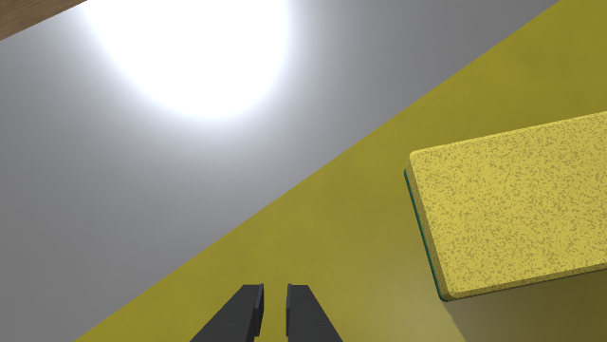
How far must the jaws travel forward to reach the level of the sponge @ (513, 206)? 38 millimeters
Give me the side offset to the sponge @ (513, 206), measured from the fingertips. right 101 millimeters
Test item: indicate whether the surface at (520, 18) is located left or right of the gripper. right
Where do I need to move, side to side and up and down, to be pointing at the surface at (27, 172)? left 142 millimeters, up 30 millimeters
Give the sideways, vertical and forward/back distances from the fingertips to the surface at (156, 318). left 61 millimeters, down 34 millimeters, forward 50 millimeters
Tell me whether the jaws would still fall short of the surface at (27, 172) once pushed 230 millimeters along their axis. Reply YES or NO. NO
